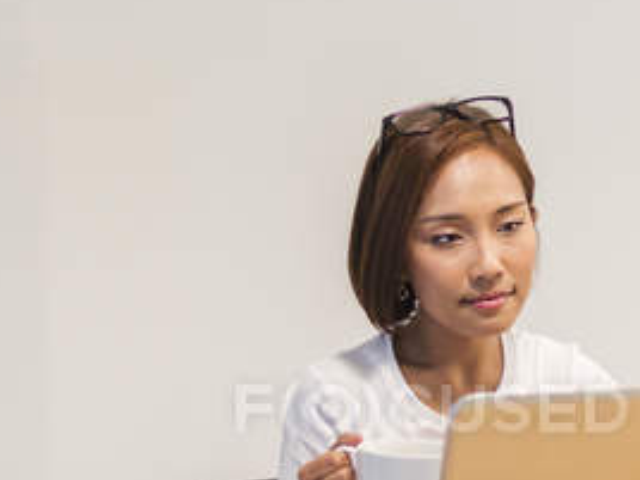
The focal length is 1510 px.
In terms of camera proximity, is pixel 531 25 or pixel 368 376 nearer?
pixel 368 376

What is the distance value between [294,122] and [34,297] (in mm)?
612

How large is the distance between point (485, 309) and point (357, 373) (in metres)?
0.22

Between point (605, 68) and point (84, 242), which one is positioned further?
point (605, 68)

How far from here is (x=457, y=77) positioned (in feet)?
10.3

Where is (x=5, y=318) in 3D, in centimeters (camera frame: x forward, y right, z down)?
(274, -56, 14)

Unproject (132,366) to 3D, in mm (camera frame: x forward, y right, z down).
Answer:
(2846, -349, 237)

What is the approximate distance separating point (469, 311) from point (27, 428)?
114 cm

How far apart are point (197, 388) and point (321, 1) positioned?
2.62 feet

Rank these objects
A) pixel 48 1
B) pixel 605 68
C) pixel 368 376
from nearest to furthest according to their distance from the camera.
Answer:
1. pixel 368 376
2. pixel 48 1
3. pixel 605 68

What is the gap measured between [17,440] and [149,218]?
1.54 ft

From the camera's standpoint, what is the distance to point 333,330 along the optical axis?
9.95 feet

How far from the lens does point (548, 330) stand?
10.6ft

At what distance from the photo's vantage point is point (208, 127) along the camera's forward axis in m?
2.90

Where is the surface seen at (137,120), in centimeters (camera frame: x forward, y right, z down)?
(284, -34, -22)

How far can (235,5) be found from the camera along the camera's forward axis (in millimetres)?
2923

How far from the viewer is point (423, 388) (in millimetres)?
2042

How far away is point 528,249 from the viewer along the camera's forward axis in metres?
1.97

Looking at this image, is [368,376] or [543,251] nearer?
[368,376]

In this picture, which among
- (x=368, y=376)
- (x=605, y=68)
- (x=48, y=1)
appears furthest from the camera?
(x=605, y=68)

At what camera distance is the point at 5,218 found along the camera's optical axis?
274 cm

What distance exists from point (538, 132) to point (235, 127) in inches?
27.9

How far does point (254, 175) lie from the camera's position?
2.94 meters
